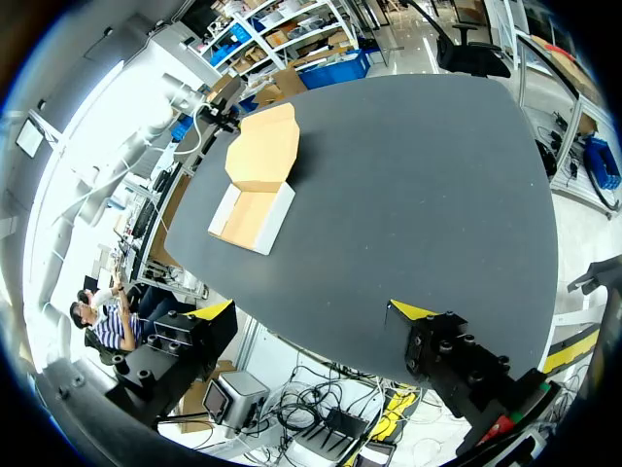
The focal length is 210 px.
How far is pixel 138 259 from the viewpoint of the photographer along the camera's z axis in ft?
3.418

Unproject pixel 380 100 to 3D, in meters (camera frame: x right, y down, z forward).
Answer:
(0.165, -0.328, 0.407)

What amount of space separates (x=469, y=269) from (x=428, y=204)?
0.373ft

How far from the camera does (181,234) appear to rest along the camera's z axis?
2.118ft

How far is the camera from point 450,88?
1.040 ft

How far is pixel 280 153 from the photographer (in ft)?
1.284

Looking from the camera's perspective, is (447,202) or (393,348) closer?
(393,348)

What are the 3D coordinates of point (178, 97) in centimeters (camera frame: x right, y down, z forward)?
(-47.6, -48.0, 48.1)

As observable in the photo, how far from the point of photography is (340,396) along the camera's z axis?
2.445 ft

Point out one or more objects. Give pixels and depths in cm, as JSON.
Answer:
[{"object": "box", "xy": [255, 179], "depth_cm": 43.9}]

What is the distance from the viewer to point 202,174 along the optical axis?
0.756 metres

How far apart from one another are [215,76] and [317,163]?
12.676 feet

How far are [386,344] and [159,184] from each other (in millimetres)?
1641

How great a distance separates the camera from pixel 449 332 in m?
0.060

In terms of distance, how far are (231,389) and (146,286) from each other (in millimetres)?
1168

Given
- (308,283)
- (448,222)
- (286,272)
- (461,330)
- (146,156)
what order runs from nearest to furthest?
1. (461,330)
2. (448,222)
3. (308,283)
4. (286,272)
5. (146,156)

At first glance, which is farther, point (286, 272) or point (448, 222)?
point (286, 272)

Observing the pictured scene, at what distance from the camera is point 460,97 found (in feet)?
0.969
